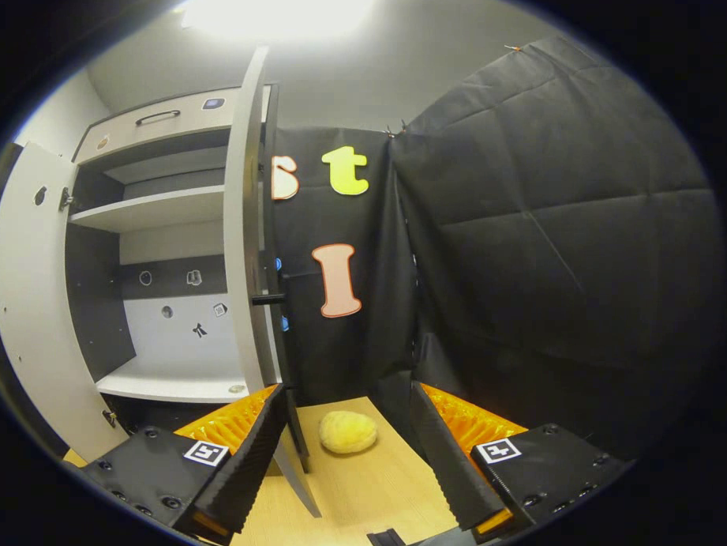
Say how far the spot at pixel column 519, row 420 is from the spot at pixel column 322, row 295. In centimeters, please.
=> 84.8 centimeters.
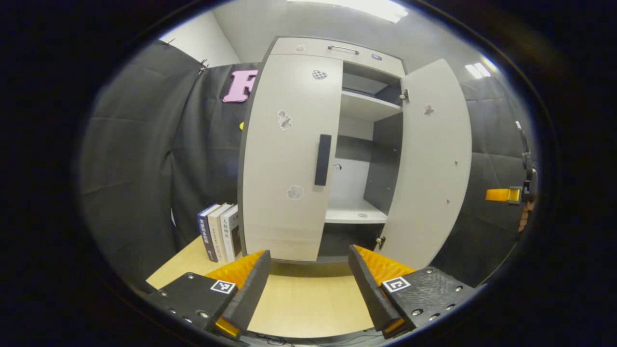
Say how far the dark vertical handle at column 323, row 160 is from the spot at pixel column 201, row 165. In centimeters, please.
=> 83.8 centimeters.
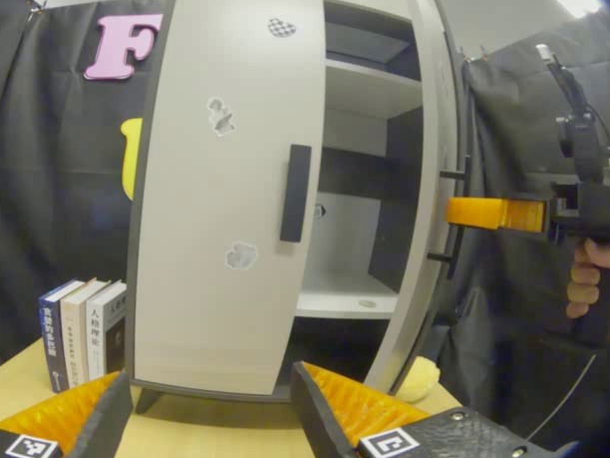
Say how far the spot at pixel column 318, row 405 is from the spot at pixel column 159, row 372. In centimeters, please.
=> 48.5 centimeters.
